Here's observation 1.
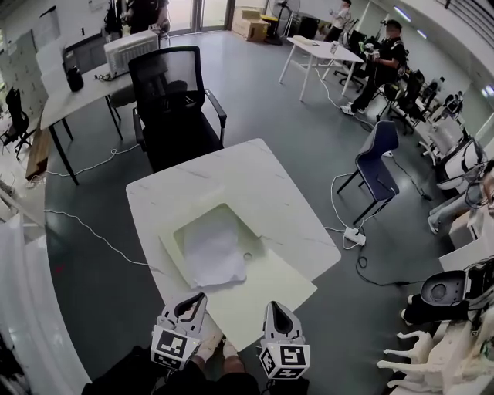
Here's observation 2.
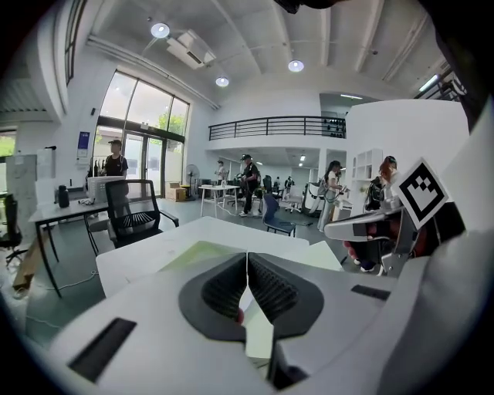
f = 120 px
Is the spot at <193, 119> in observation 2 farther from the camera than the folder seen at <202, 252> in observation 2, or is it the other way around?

The spot at <193, 119> in observation 2

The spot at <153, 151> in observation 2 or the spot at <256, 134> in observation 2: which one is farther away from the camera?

The spot at <256, 134> in observation 2

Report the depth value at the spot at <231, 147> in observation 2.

17.3 feet

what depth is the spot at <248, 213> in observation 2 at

11.8 feet

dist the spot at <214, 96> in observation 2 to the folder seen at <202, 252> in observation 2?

24.2 feet

